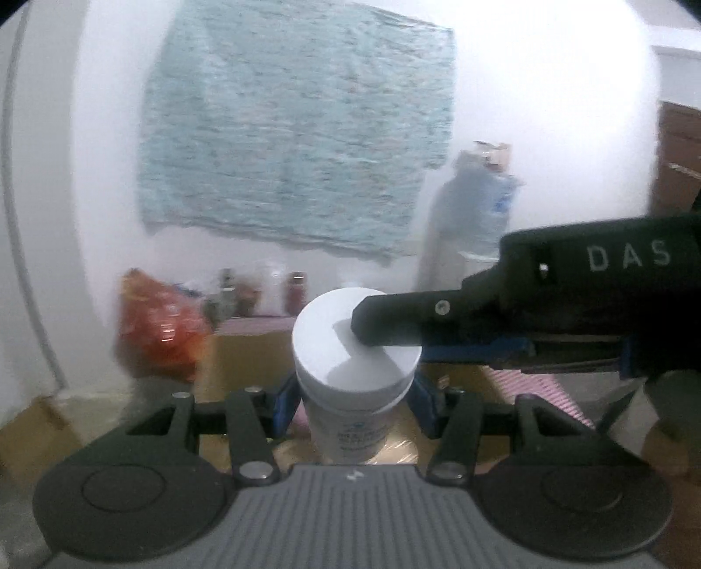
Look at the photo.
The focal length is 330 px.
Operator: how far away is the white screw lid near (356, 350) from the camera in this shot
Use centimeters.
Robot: I'd estimate 12.3 centimeters.
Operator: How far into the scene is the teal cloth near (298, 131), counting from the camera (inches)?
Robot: 47.9 inches from the camera.
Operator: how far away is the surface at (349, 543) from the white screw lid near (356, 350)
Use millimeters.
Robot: I'd say 84 millimeters.
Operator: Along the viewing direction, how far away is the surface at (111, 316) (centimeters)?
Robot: 87.7 centimeters.
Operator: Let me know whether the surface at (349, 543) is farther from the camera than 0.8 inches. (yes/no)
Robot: Yes
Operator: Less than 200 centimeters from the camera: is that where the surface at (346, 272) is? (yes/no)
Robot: Yes
